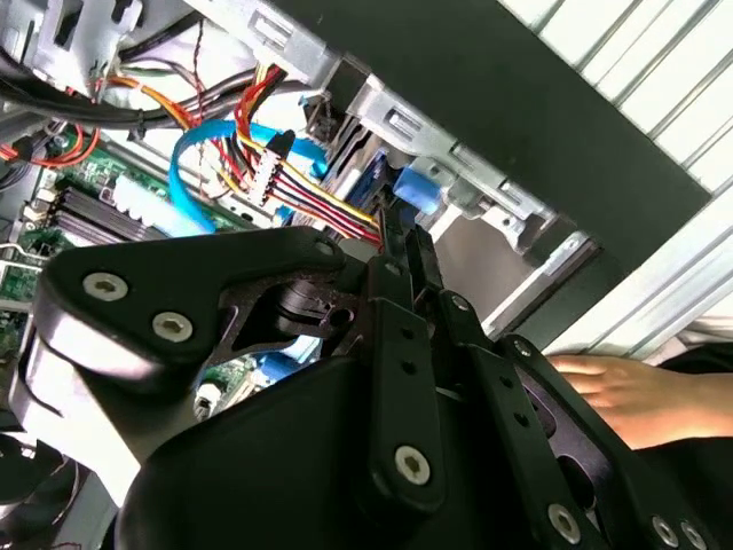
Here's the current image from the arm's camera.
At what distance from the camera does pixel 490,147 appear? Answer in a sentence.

It's 0.145 m away.

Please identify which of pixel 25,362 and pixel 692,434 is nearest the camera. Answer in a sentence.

Pixel 25,362 is closer to the camera.

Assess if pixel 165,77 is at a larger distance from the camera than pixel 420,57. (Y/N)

Y.

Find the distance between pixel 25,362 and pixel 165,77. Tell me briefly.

Around 0.245 m.

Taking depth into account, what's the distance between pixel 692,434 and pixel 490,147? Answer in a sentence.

My estimate is 0.440 m.

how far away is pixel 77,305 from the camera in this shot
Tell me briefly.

Maybe 0.065 m.

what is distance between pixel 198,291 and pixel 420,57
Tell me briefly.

Looks like 0.095 m.

